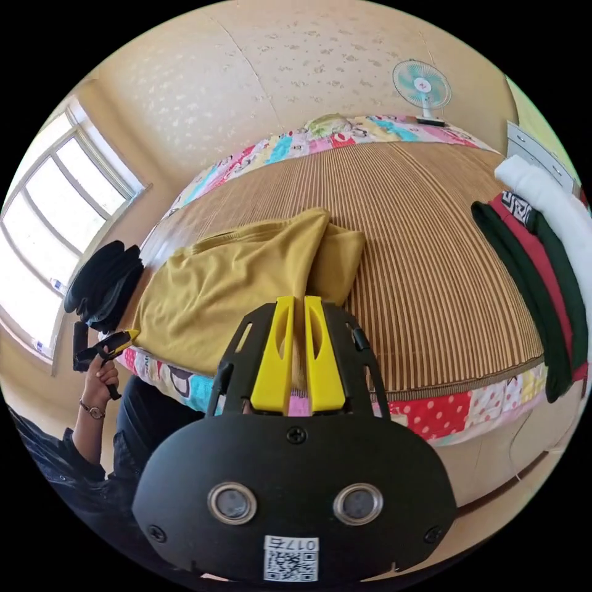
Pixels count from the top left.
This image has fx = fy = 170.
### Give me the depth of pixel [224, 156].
around 135.6 cm

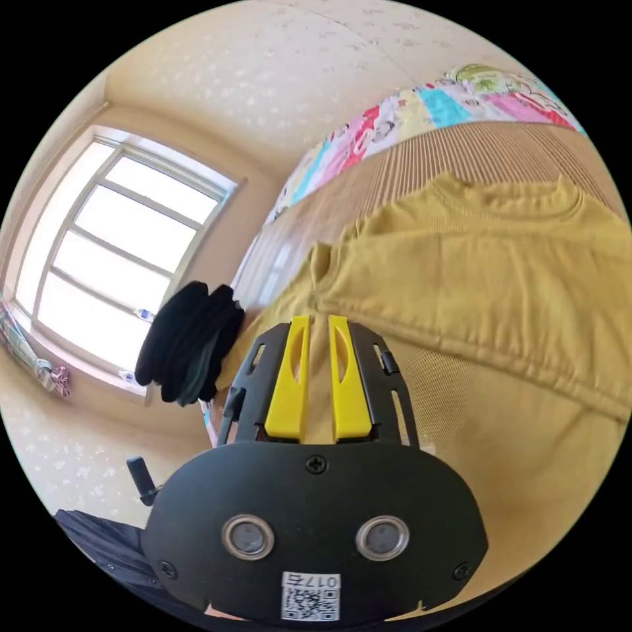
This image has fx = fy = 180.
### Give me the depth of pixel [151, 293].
around 128.0 cm

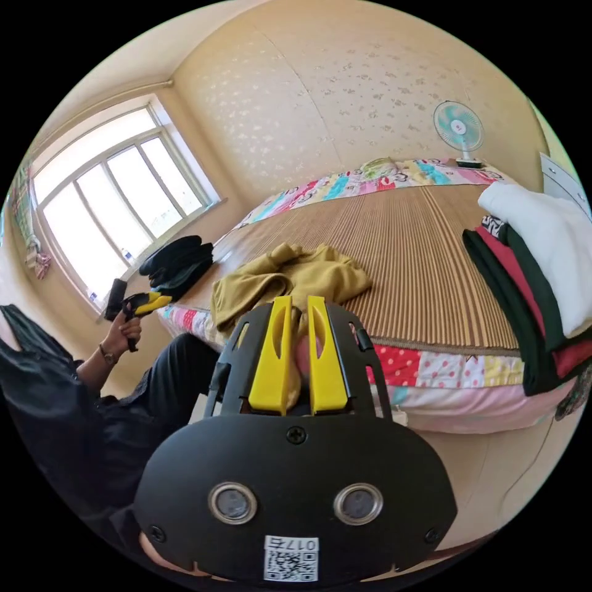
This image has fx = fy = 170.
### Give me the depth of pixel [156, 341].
around 165.7 cm

